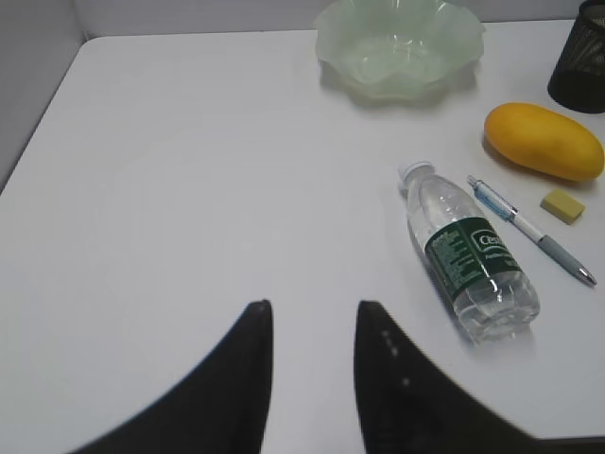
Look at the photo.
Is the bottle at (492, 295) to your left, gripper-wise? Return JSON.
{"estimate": false}

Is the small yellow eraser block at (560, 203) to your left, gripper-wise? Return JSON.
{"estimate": false}

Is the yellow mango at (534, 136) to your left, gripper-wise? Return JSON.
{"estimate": false}

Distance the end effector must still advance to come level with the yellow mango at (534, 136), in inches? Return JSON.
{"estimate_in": 13.8}

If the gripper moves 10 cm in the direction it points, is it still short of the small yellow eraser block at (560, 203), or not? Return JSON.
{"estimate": true}

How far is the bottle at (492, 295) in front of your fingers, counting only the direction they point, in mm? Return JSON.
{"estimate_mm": 195}

